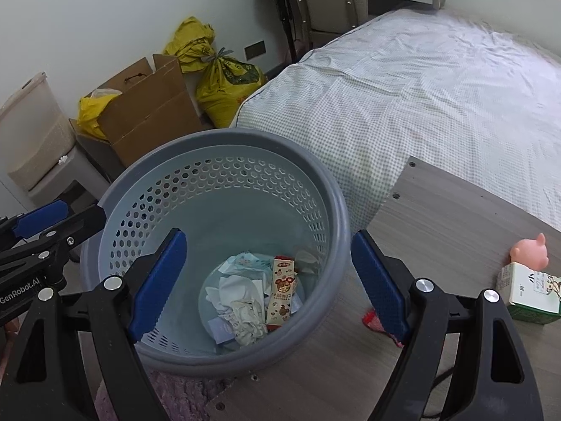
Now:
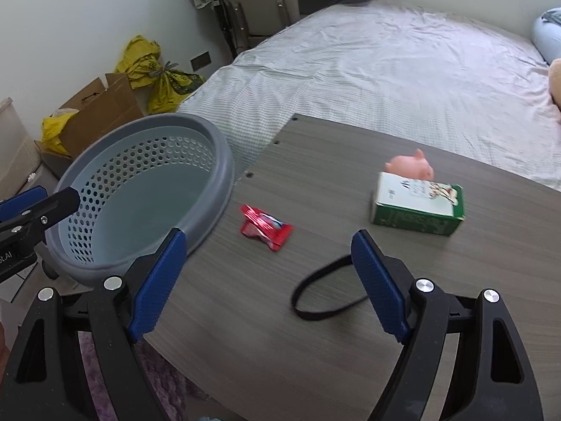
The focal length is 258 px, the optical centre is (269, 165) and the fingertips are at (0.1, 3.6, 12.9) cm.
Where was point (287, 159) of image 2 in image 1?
[409, 222]
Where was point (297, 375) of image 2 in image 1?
out of view
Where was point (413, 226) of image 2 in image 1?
[525, 318]
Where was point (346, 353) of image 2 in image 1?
out of view
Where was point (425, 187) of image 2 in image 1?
[544, 281]
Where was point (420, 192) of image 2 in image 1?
[541, 287]
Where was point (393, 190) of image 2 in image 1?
[523, 286]
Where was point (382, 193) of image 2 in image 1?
[515, 289]
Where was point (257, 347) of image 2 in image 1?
out of view
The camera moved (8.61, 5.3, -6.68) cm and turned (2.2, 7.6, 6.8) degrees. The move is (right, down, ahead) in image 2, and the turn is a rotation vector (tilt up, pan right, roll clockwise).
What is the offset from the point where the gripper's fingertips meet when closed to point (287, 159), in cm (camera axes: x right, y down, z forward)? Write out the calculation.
In image 1: (409, 222)
Lens distortion: too large to triangulate
Estimated depth ≈ 28.2 cm
Right of the camera = (x - centre x) * depth / focal length = (287 - 269) * 28.2 / 258 = 2.0 cm
Down from the camera = (y - centre y) * depth / focal length = (159 - 165) * 28.2 / 258 = -0.7 cm
Offset = (right, down, depth) - fingertips = (2.0, -0.7, 28.2) - (0.1, 3.6, 12.9) = (1.9, -4.3, 15.3) cm
Is that point where the fingertips would close? no
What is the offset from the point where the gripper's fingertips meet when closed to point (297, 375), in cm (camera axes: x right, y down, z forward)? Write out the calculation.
In image 1: out of view, so can't triangulate
Estimated depth ≈ 13.1 cm
Right of the camera ≈ 1.9 cm
Down from the camera ≈ 14.4 cm
Offset = (right, down, depth) - fingertips = (1.9, 14.4, 13.1) - (0.1, 3.6, 12.9) = (1.8, 10.8, 0.2) cm
Is that point where the fingertips would close? no
